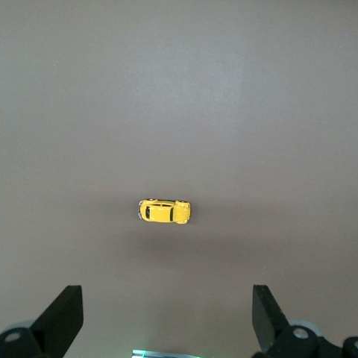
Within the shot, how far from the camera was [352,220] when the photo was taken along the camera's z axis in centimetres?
60.6

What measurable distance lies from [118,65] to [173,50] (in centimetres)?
11.6

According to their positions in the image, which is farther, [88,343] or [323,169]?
[88,343]

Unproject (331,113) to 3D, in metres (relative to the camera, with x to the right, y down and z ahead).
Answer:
(0.308, -0.133, 0.573)

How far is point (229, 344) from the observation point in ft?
2.20

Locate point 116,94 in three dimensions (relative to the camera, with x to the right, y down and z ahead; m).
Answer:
(-0.126, -0.171, 0.592)

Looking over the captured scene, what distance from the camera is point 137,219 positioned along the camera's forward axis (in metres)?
0.63

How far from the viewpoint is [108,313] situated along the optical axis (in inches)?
26.54

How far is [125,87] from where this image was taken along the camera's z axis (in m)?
0.59

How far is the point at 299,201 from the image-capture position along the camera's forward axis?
606 mm

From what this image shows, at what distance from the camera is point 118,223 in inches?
25.07

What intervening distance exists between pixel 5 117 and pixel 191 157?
0.40 metres

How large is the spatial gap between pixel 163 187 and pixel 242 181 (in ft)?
0.56

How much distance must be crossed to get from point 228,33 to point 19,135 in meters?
0.48

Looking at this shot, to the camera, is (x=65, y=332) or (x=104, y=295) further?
(x=104, y=295)

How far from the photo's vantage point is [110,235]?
642 mm

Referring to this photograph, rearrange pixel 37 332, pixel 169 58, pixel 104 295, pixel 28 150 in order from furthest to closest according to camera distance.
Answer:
pixel 104 295 → pixel 28 150 → pixel 169 58 → pixel 37 332
